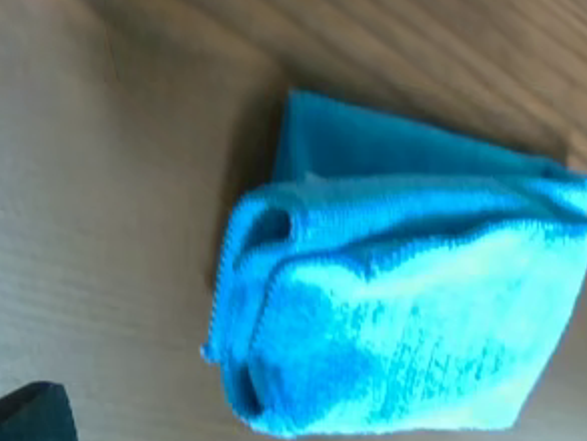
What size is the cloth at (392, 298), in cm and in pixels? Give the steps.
True span ≈ 12.1 cm
Edges: (355, 433), (440, 130)
Span in pixels = √((440 - 355)² + (433 - 130)²) = 315 px
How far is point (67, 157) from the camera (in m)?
0.209
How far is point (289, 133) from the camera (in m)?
0.233
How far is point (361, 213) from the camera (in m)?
0.202
